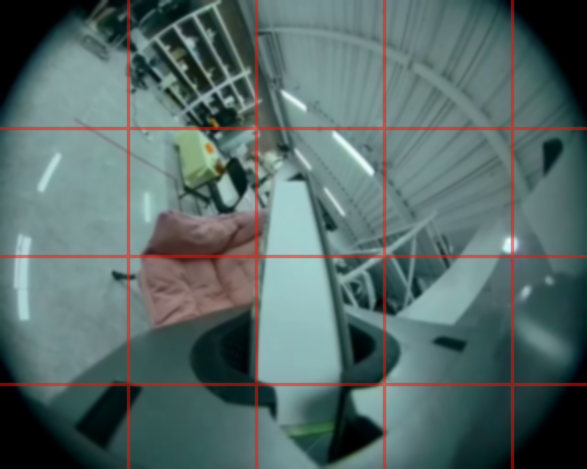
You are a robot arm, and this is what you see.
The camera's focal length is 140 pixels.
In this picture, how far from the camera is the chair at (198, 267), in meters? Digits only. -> 0.57
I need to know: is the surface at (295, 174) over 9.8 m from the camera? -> no
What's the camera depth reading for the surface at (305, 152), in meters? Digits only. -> 4.81
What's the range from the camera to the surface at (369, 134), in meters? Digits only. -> 2.10
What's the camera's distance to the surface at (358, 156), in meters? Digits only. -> 2.24
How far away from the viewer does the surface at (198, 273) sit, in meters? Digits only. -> 0.56
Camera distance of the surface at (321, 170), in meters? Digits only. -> 4.73
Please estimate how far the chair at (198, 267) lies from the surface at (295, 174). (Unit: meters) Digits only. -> 5.21
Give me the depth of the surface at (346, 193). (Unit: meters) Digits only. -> 4.46
